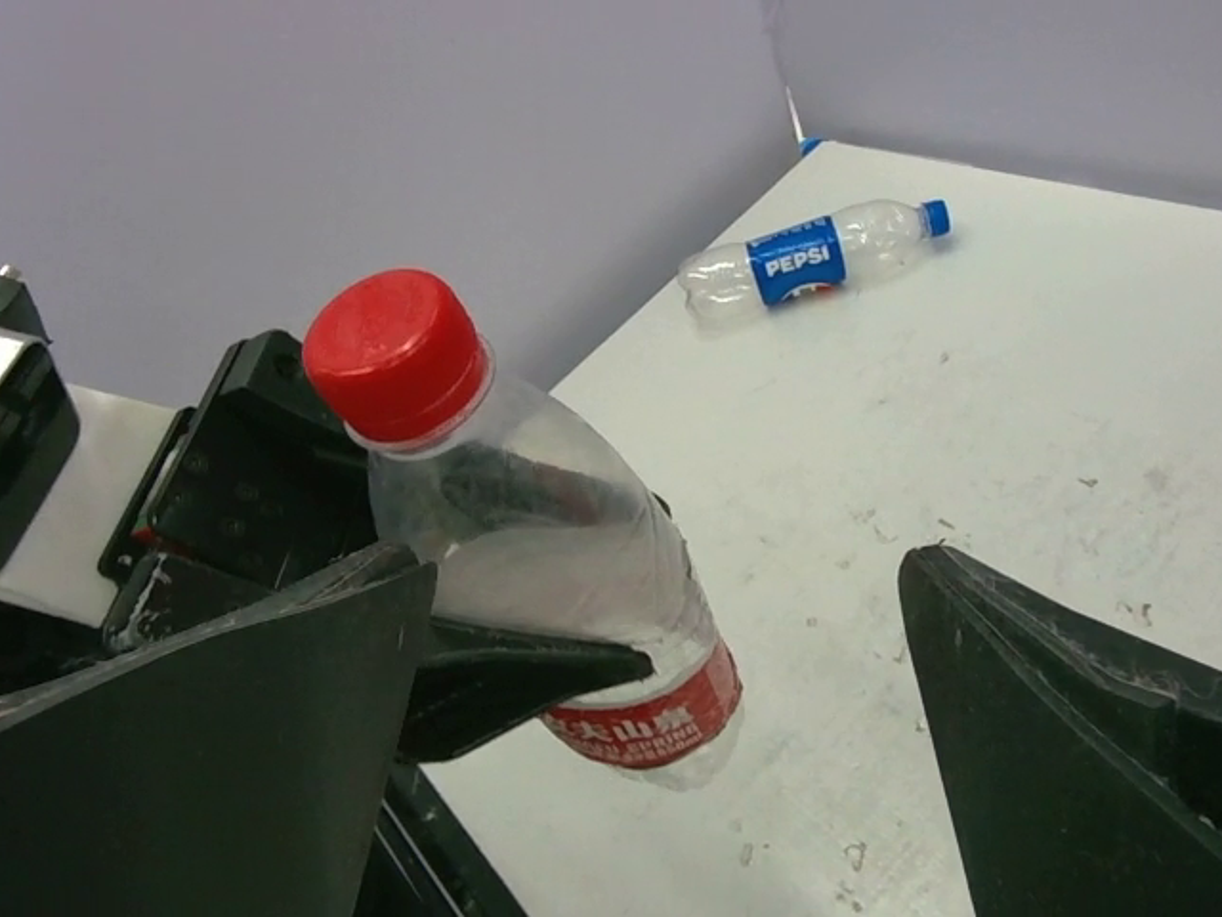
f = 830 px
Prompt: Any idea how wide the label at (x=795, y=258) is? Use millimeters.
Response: About 53 mm, judging by the image.

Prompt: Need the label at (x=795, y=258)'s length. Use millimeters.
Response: close to 74 mm

